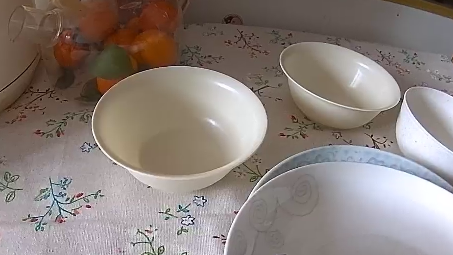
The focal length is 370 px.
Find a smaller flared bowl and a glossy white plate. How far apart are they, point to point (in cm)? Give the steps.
Smaller flared bowl: at (338, 85), depth ≈ 35.6 cm
Glossy white plate: at (375, 239), depth ≈ 20.2 cm
Difference across the image ≈ 13.3 cm
Depth difference = 35.6 - 20.2 = 15.4 cm
Straight-line distance = √(difference across the image² + depth difference²) = √(13.3² + 15.4²) = 20.3 cm
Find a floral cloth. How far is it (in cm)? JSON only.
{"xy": [8, 200], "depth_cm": 21.6}
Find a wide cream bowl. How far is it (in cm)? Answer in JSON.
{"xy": [179, 126], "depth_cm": 28.5}
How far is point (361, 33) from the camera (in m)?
0.498
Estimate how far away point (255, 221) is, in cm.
17.1
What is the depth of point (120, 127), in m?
0.246
